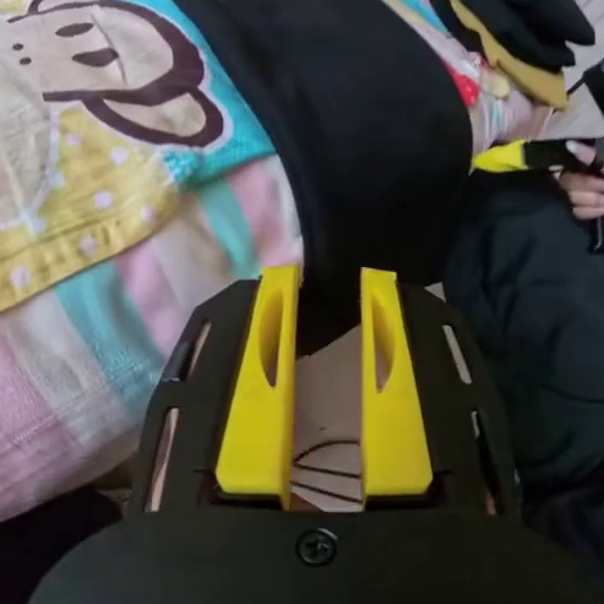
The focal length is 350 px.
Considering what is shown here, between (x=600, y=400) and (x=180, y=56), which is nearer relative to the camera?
(x=180, y=56)

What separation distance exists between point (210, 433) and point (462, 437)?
5.5 cm

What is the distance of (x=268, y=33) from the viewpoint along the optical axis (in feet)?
0.714

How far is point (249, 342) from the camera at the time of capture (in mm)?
93

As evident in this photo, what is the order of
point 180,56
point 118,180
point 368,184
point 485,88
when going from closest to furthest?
point 118,180, point 180,56, point 368,184, point 485,88

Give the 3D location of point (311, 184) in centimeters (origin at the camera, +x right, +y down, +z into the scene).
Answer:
(0.5, -6.5, 18.4)

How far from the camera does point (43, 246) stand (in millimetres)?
114

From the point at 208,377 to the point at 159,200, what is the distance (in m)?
0.088

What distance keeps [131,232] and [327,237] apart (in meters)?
0.109

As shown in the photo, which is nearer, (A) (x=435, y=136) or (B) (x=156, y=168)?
(B) (x=156, y=168)

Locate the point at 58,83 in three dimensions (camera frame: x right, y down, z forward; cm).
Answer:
(-12.8, -10.7, 13.0)

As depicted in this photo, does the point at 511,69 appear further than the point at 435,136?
Yes

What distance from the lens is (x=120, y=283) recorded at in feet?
0.433

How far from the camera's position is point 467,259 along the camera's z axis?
0.435 meters

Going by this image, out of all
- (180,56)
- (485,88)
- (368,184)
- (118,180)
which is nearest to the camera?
(118,180)

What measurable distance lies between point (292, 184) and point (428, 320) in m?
0.116

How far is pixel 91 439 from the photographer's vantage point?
0.130m

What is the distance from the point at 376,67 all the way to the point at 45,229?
0.272 meters

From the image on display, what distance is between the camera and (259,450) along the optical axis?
0.069 m

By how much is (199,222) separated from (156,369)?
69 mm

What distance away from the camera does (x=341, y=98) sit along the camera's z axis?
0.216 m

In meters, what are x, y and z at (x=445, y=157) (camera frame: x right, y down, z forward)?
(0.130, -0.132, 0.281)

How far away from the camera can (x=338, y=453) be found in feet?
2.631
